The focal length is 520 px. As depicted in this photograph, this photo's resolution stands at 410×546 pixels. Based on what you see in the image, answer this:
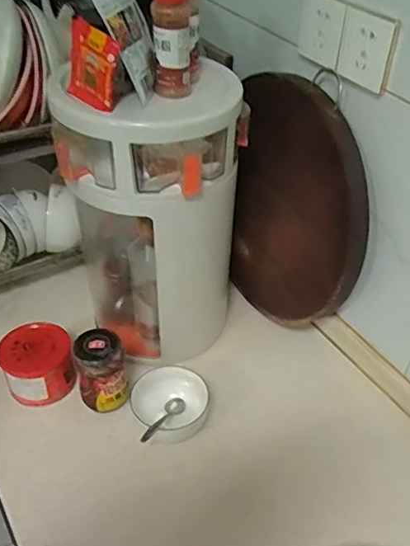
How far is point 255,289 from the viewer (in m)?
0.91

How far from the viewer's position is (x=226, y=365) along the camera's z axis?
841 millimetres

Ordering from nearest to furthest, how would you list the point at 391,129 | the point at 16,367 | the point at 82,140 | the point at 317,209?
1. the point at 82,140
2. the point at 391,129
3. the point at 16,367
4. the point at 317,209

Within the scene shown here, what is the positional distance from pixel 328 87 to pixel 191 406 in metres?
0.49

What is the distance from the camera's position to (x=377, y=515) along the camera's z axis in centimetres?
66.8

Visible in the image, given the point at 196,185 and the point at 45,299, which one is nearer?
the point at 196,185

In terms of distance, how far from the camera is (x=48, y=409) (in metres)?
0.78

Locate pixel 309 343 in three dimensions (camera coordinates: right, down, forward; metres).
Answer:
(0.172, 0.116, 0.845)

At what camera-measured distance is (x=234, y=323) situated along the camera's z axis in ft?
2.93

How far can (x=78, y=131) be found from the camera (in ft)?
1.90

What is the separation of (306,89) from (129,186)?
270 millimetres

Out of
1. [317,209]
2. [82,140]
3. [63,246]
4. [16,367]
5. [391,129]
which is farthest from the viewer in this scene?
[63,246]

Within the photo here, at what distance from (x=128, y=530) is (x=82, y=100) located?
0.52 meters

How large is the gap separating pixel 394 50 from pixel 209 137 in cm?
23.2

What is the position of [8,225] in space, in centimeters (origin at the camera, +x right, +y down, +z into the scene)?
(-30.0, -7.1, 84.6)

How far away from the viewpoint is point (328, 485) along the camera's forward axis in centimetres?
70.4

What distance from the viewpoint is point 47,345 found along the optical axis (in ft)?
2.52

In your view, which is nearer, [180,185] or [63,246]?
[180,185]

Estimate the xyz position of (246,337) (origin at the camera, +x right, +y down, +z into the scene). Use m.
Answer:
(0.070, 0.109, 0.872)

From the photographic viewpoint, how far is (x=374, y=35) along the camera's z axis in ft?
1.99

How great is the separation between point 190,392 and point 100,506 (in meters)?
0.20

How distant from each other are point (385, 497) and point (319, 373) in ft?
0.68

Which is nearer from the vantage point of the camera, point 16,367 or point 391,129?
point 391,129
